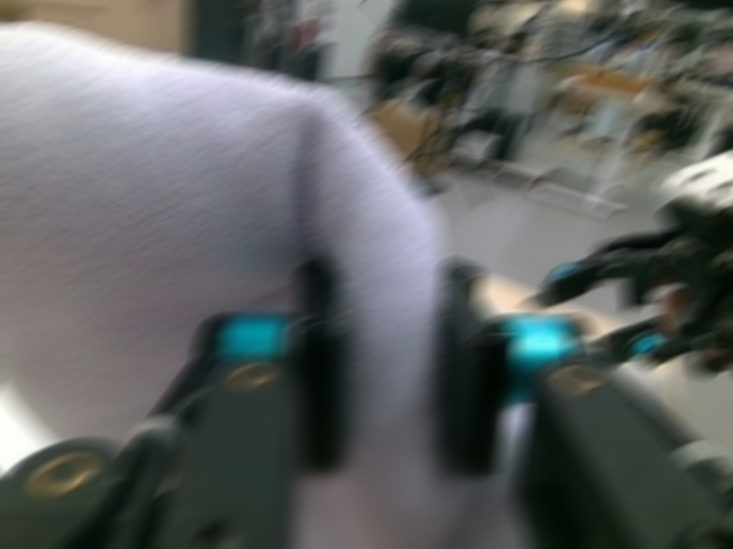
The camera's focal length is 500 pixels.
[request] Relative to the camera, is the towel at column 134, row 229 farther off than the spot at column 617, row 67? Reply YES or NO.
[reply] NO
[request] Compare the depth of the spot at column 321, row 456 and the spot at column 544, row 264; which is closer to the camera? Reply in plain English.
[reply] It looks like the spot at column 321, row 456 is nearer.
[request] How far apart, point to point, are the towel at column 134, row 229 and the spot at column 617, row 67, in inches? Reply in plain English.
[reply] The distance is about 147.4 inches.
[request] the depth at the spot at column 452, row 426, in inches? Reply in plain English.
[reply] The depth is 3.3 inches.
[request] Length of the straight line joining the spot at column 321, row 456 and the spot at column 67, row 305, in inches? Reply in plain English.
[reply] My estimate is 2.4 inches.
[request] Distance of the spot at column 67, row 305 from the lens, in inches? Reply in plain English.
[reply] The depth is 3.8 inches.
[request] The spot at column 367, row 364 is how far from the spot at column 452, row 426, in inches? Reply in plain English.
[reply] It comes to 0.7 inches.
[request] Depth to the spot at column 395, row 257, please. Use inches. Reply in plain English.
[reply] The camera is 3.5 inches from the spot at column 395, row 257.
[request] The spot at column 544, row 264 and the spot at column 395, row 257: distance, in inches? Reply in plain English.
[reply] About 91.2 inches, straight-line.
